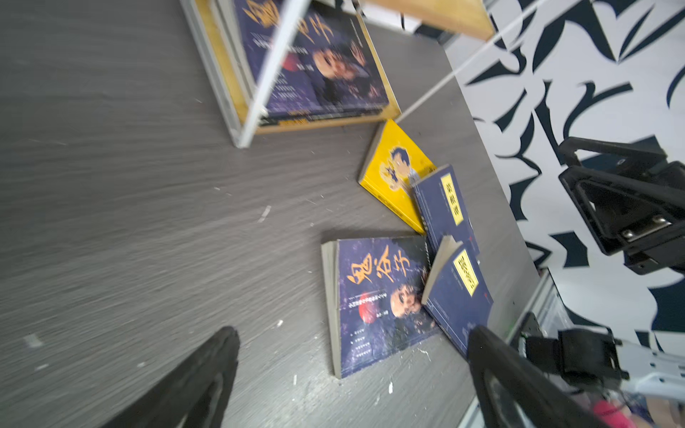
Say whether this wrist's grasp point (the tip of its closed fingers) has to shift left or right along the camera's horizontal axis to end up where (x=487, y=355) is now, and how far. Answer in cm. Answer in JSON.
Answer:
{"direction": "right", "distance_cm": 4.8}

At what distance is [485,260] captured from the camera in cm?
53.8

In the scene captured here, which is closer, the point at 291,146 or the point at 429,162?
the point at 291,146

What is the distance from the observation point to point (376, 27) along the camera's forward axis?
1.805ft

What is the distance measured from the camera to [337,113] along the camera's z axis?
1.059 ft

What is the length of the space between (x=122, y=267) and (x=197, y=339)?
86 millimetres

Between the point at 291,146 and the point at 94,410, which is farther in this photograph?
the point at 291,146

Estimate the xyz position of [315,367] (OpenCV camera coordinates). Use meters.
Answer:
(-0.041, 0.174, 0.274)

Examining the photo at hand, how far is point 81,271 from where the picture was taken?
0.628 feet

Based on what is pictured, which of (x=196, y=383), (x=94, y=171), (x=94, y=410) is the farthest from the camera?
(x=94, y=171)

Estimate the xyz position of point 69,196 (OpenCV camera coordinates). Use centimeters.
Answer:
(-23.4, -0.6, 19.9)

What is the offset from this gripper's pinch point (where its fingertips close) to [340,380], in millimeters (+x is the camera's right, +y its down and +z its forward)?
(-12, 146, 192)

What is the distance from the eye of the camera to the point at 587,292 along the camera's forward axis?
0.66 m

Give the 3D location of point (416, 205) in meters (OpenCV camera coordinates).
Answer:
(0.118, 0.002, 0.433)

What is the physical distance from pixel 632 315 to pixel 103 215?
1.04 m

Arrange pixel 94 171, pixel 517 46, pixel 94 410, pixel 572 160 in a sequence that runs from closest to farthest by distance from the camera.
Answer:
1. pixel 94 410
2. pixel 94 171
3. pixel 572 160
4. pixel 517 46

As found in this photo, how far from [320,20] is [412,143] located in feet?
0.81

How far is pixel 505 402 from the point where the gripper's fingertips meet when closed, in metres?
0.06

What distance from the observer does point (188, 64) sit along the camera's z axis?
11.12 inches

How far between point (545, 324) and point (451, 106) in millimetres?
580

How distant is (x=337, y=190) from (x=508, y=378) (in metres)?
0.30

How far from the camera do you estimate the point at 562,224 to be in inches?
26.27

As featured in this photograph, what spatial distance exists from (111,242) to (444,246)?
1.397ft

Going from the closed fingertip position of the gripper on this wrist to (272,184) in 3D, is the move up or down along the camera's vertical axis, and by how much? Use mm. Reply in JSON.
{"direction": "up", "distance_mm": 74}

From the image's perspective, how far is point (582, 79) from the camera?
0.58m

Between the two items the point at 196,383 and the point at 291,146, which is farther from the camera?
the point at 291,146

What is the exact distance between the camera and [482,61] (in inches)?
28.47
